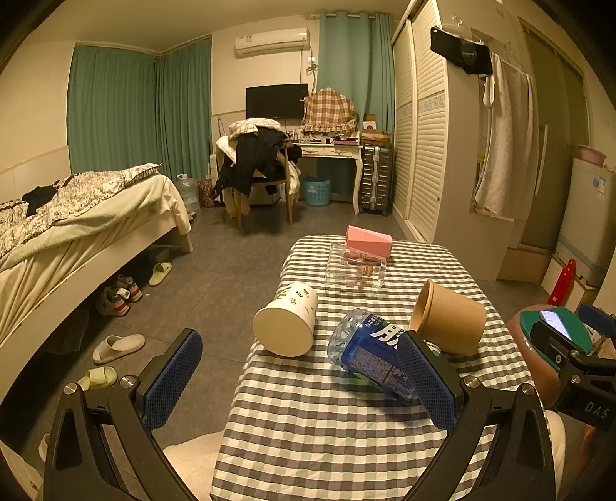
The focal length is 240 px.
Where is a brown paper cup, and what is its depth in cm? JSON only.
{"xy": [447, 319], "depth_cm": 22.6}
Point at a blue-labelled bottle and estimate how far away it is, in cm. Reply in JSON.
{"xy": [362, 343], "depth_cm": 21.2}
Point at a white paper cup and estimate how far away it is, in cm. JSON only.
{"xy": [283, 326], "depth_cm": 25.3}
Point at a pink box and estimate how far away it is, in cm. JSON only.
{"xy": [373, 242], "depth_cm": 45.4}
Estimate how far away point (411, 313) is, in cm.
32.9
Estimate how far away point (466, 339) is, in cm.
21.8
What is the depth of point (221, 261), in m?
1.509
